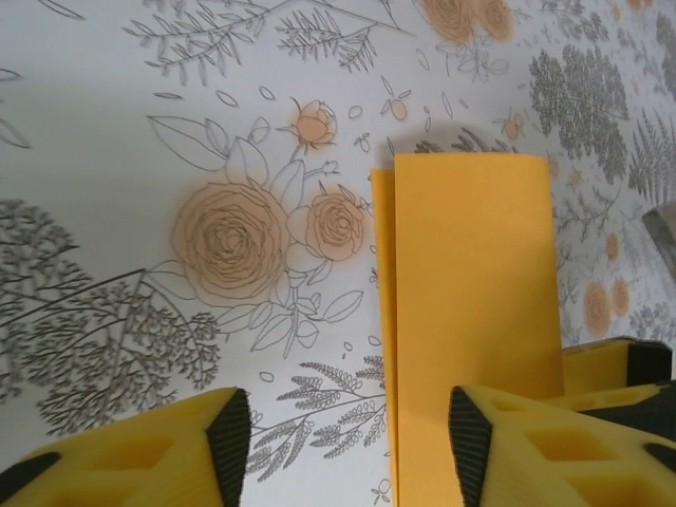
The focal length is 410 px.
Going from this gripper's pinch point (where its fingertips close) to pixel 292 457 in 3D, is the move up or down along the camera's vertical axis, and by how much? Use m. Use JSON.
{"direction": "down", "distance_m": 0.036}

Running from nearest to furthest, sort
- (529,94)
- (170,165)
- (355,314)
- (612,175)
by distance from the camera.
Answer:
(170,165), (355,314), (529,94), (612,175)

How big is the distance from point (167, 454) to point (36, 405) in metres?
0.06

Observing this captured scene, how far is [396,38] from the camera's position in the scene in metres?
0.19

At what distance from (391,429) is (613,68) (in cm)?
34.2

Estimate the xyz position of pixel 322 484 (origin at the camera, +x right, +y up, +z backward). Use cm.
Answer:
(-0.7, -8.3, -14.7)

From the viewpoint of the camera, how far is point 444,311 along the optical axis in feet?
0.54

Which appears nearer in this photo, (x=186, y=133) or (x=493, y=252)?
(x=186, y=133)

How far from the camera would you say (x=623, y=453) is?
0.202 feet

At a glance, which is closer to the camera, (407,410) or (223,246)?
(223,246)

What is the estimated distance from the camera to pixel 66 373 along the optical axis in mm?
106

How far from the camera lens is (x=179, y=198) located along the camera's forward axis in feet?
0.41

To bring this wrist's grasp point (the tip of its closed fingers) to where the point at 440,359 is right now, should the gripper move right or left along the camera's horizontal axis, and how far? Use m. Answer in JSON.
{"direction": "right", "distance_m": 0.038}

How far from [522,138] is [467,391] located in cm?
20.3

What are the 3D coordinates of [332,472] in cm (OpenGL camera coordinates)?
(-0.3, -8.0, -15.0)

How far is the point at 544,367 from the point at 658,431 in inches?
2.19

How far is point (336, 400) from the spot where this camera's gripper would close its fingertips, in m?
0.06

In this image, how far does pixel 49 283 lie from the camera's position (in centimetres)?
10.5

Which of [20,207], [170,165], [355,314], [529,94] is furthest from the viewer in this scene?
[529,94]

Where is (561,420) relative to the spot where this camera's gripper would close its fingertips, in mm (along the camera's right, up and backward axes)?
(37, 5, 22)

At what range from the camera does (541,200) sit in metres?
0.17

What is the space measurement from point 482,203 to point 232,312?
10.5 centimetres

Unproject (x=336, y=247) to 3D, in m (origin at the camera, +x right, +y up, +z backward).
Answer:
(-0.002, 0.002, -0.159)

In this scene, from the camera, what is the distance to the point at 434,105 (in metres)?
0.20

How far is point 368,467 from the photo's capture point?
0.522 ft

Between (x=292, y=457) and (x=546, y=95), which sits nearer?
(x=292, y=457)

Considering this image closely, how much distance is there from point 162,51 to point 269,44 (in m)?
0.04
